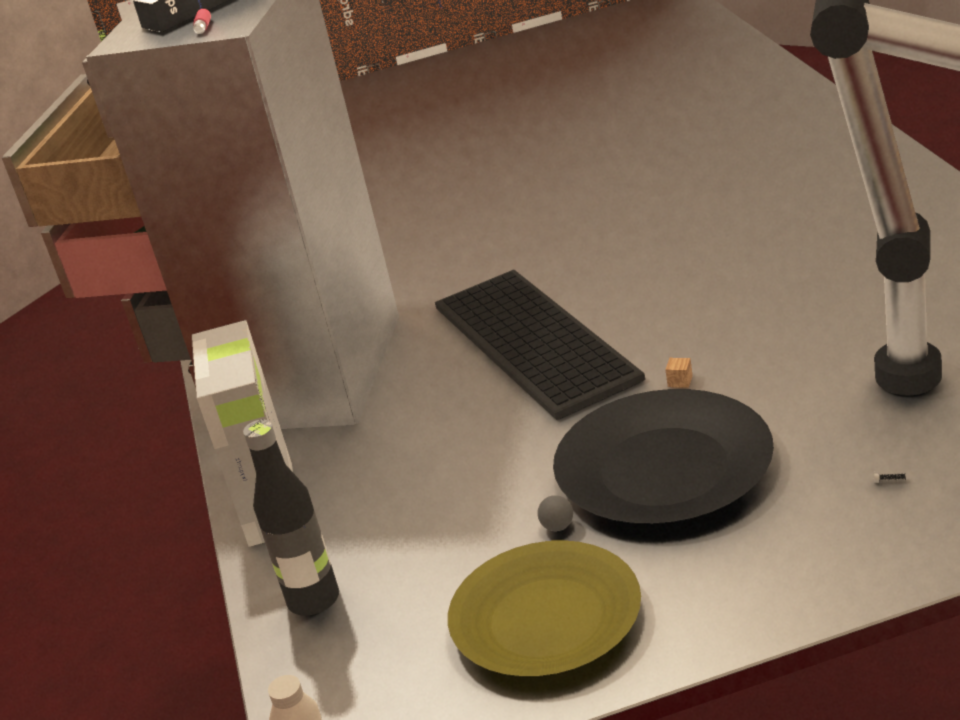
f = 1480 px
1. Estimate, in the real 3D scene, the distance from the box at <231, 408> to the bottle at <289, 527>.
A) 0.09 meters
B) 0.17 meters
B)
2. Along the viewing direction, how far away is the box at <231, 408>?
A) 0.43 meters
B) 0.22 meters
C) 1.63 meters
D) 0.84 meters
C)
3. I need to know which is nearer the camera, the cube at <679, 372> or the bottle at <289, 527>.
A) the cube
B) the bottle
B)
